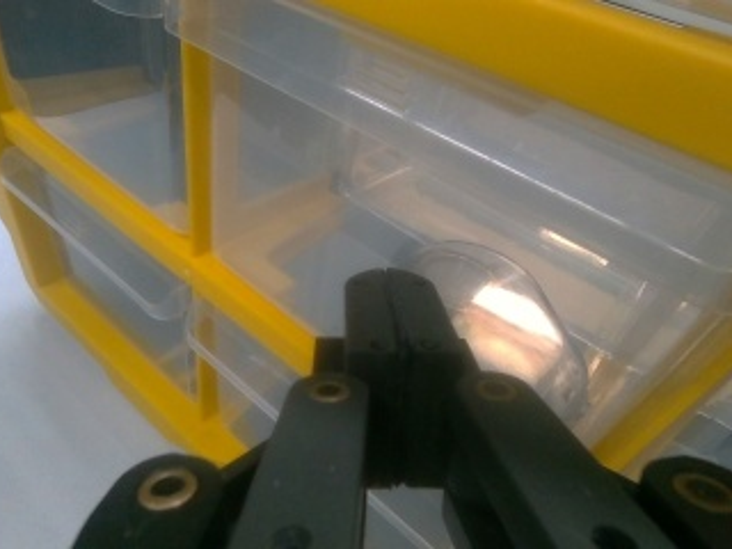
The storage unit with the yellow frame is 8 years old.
Which one is more distant from the lens: the spot at (383, 323) or the yellow rail at (234, 303)?
The farther one is the yellow rail at (234, 303).
Under 3 centimeters from the camera, the spot at (520, 451)?
Nope
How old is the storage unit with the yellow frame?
The storage unit is 8 years old.
For this image, determine the depth of the spot at (85, 300).
Approximately 24.8 centimeters.
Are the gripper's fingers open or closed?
Closed together
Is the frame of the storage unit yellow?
Yes, the frame is yellow.
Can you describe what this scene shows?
A black gripper points toward a storage unit with a yellow frame and clear plastic drawers. A shiny, rounded, see-through object is visible just beyond the gripper's tips. A pale surface shows at the lower left.
